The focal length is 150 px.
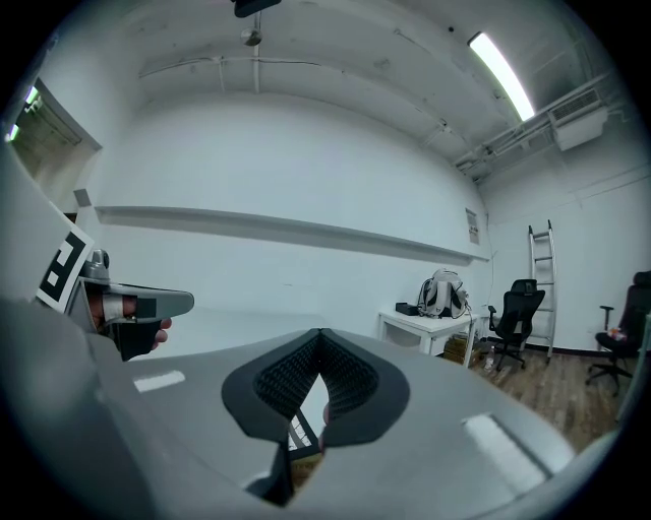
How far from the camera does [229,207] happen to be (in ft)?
3.229

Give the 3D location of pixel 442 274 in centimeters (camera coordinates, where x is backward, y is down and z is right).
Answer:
(-103.9, 13.1, 96.4)

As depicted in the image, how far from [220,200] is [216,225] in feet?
0.692

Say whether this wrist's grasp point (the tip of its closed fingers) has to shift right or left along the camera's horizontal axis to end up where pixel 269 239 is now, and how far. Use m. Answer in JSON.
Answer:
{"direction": "left", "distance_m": 0.412}

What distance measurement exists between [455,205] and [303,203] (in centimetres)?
207.5

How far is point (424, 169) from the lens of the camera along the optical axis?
62.21 inches

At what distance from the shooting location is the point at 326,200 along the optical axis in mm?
1176

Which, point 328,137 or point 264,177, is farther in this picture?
point 328,137

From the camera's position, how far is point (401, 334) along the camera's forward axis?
1.302m

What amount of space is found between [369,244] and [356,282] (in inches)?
14.92

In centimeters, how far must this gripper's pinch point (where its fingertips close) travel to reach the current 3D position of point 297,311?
111.1

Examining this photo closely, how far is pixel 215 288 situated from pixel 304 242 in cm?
78.8

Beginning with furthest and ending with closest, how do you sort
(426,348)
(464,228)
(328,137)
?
(464,228) → (328,137) → (426,348)

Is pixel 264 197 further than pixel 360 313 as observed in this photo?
No

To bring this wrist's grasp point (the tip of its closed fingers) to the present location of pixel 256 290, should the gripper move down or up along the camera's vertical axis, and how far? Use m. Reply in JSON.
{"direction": "down", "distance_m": 0.192}

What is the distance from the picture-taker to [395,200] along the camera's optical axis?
4.470ft

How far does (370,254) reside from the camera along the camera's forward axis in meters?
1.361

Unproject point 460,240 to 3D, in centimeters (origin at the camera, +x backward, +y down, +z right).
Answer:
(-160.0, -24.0, 180.1)

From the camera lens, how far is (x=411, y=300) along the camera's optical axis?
1.430 metres

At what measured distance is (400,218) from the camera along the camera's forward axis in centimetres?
134.8

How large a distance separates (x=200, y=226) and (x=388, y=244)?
166.7cm

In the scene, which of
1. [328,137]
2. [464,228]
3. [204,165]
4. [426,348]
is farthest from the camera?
[464,228]

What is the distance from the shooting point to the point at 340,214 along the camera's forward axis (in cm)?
119.0

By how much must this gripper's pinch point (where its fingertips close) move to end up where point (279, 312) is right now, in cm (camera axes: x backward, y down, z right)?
(-99.9, 35.8, -32.3)

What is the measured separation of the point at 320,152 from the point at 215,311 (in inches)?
61.48

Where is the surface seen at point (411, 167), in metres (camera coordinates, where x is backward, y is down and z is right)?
(-1.512, -1.090, 1.056)

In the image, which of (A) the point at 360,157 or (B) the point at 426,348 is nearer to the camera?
(B) the point at 426,348
